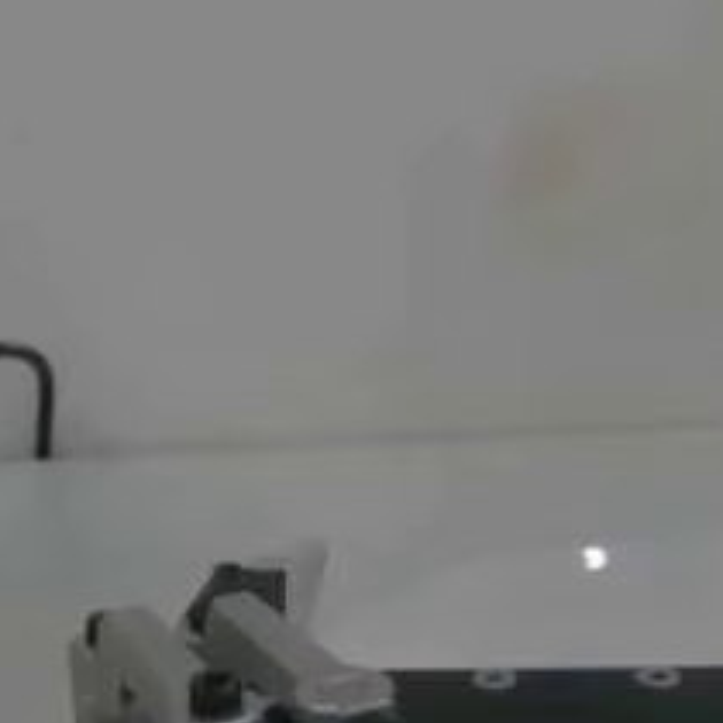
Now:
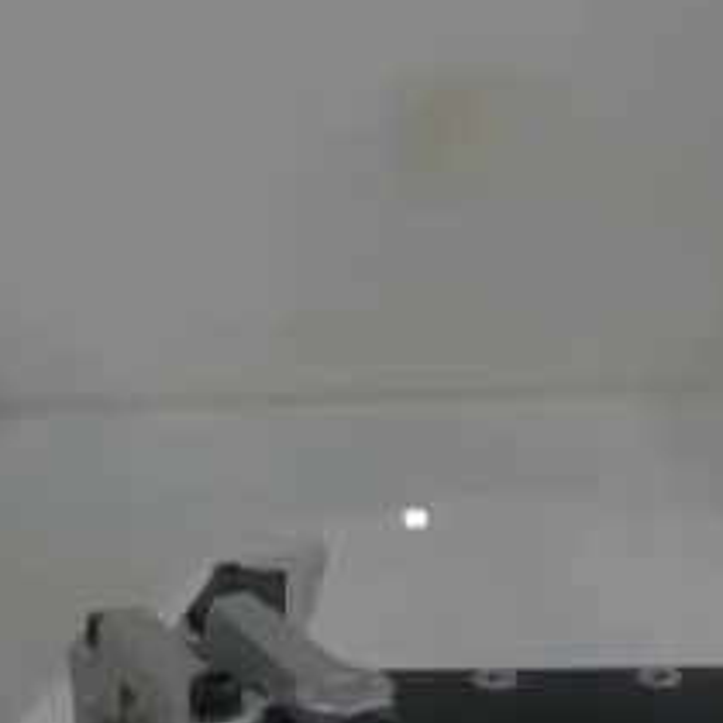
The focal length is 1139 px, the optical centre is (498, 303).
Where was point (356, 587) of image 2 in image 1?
[504, 634]
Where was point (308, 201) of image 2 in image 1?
[427, 235]
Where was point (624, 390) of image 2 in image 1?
out of view
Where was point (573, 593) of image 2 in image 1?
out of view
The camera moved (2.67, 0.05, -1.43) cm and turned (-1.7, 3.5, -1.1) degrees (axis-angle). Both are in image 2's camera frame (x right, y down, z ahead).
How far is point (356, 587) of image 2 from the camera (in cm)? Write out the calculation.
Match in image 1: (504, 634)
Lens distortion: small
Corrected for the turn = (504, 634) rotated by (1.7, -3.5, 1.1) degrees = (429, 598)
Parallax in x = 429 - 356 = 73 px
Pixels from centre = 429 - 498 = -69 px
Depth = (focal length * move right - pixels from centre * move ahead) / parallax = (1139 * 2.67 - (-69) * (-1.43)) / 73 = (3041.13 - 98.67) / 73 = 2942.46 / 73 = 40.3 cm
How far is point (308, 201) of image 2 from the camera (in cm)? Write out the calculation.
Match in image 1: (427, 235)
Lens distortion: small
Corrected for the turn = (427, 235) rotated by (1.7, -3.5, 1.1) degrees = (358, 198)
Parallax in x = 358 - 308 = 50 px
Pixels from centre = 358 - 498 = -140 px
Depth = (focal length * move right - pixels from centre * move ahead) / parallax = (1139 * 2.67 - (-140) * (-1.43)) / 50 = (3041.13 - 200.2) / 50 = 2840.93 / 50 = 56.8 cm
